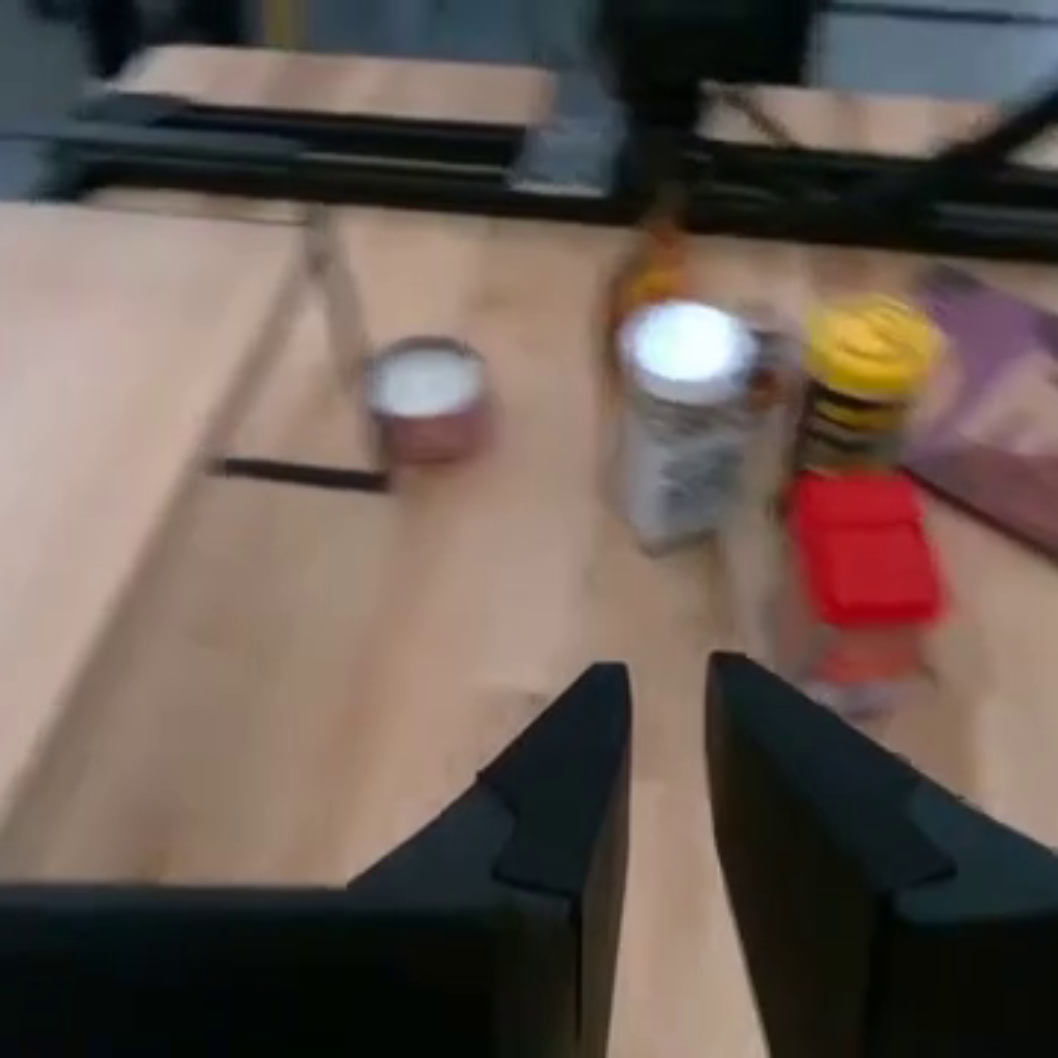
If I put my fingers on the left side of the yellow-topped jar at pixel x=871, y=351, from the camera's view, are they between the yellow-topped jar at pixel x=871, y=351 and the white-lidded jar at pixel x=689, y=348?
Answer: Yes.
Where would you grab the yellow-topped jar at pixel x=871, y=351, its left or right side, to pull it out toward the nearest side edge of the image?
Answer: Right.
